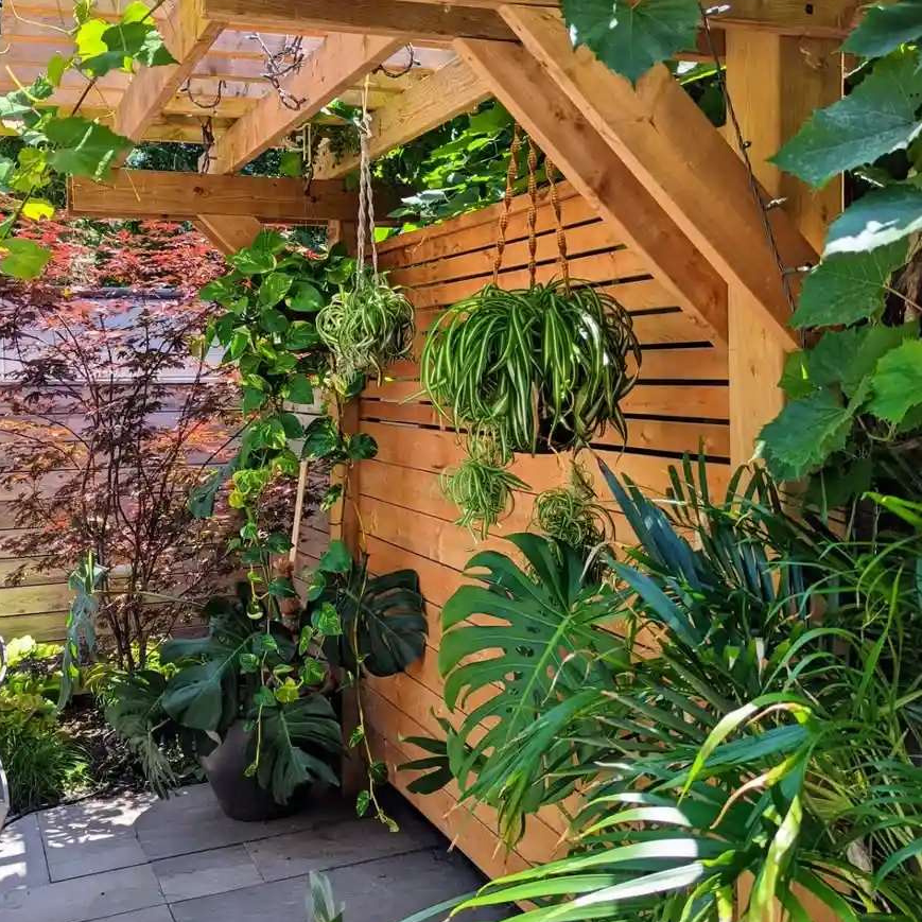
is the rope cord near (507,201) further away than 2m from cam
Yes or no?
yes
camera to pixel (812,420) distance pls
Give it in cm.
roughly 243.9cm
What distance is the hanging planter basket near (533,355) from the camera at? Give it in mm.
roughly 2997mm
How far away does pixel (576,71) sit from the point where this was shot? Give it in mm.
roughly 2546mm
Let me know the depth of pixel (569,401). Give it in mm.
roughly 3009mm
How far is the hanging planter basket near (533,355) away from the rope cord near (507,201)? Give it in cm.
roughly 57.5cm
